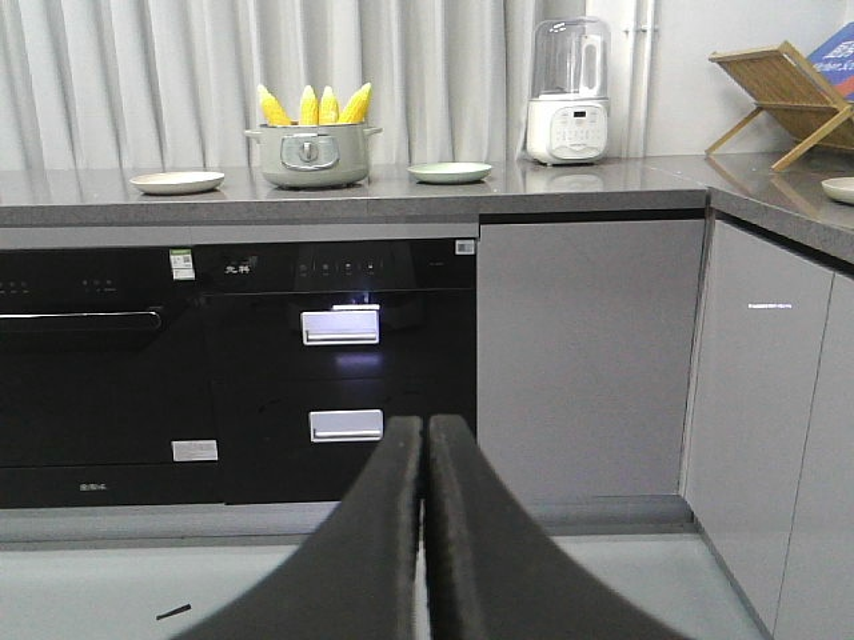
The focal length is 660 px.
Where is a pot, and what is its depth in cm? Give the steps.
Pixel: (327, 154)
Edges: (312, 125), (314, 187)
Apparent size = √((314 - 312)² + (187 - 125)²) = 62 px
Actual size ≈ 12.6 cm
Distance = focal length · actual size / apparent size = 660 · 12.6 / 62 = 134.1 cm
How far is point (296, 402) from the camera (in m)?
1.477
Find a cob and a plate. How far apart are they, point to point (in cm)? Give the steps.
Cob: pixel (354, 112), depth ≈ 146.9 cm
Plate: pixel (174, 183), depth ≈ 139.6 cm
Gap in the image plane ≈ 40.7 cm
Depth gap = 146.9 - 139.6 = 7.3 cm
Distance = √(gap in the image plane² + depth gap²) = √(40.7² + 7.3²) = 41.3 cm
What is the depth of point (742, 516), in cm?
123.5
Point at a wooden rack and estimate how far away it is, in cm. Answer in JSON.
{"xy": [783, 86], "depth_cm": 154.6}
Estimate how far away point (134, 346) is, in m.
1.424
